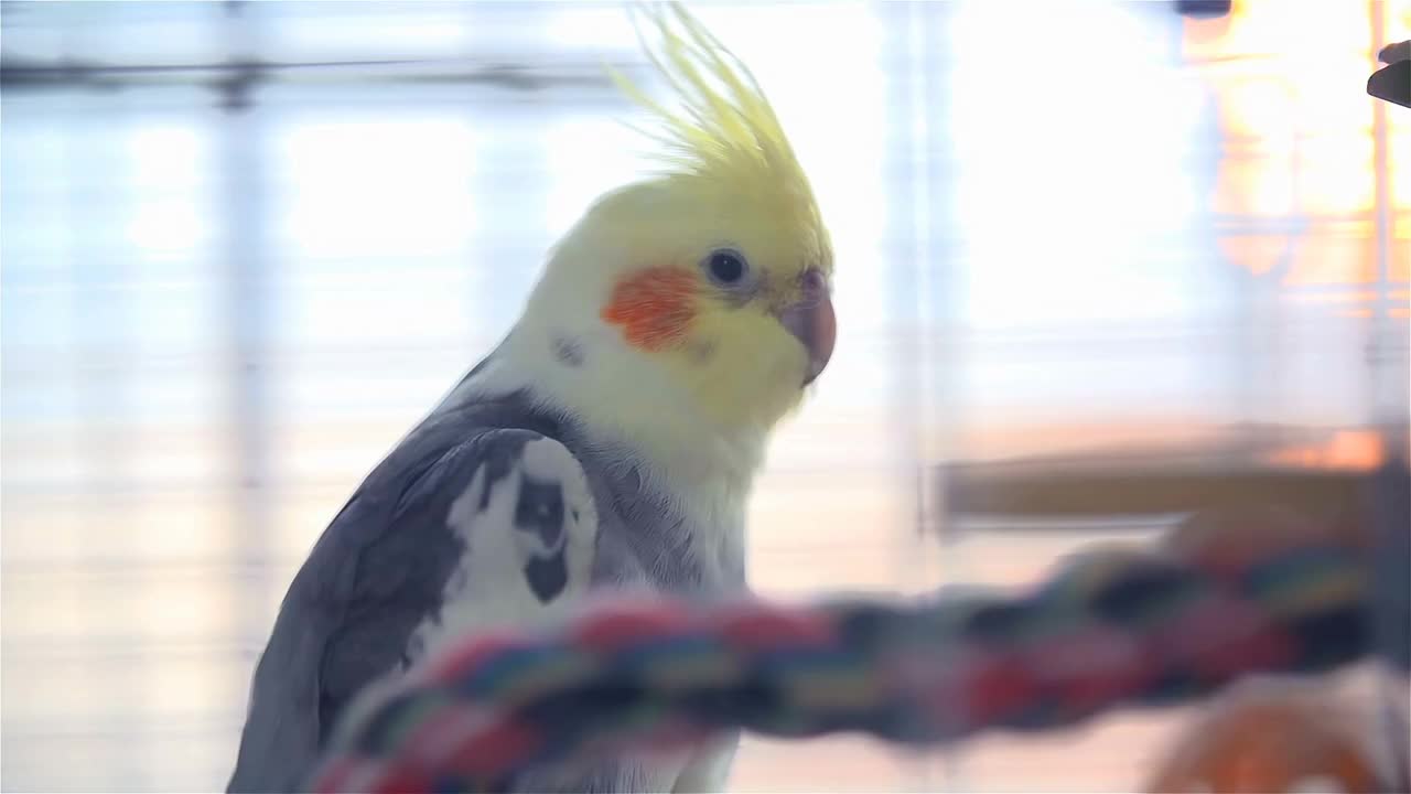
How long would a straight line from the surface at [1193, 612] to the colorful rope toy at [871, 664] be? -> 47 mm
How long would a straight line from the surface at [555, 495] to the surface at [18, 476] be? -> 123 mm
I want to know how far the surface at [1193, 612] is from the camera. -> 226 mm
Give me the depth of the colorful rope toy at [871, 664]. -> 235 mm
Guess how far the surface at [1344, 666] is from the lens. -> 230 mm
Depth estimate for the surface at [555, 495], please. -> 325 mm
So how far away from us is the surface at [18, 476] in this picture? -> 349 mm
